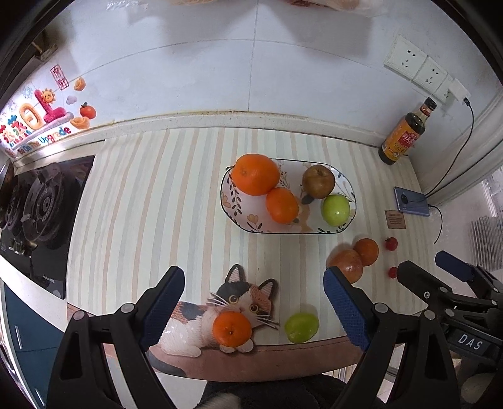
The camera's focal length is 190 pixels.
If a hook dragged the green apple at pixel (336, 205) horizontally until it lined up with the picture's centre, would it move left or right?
Left
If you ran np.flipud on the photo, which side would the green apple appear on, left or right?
Right
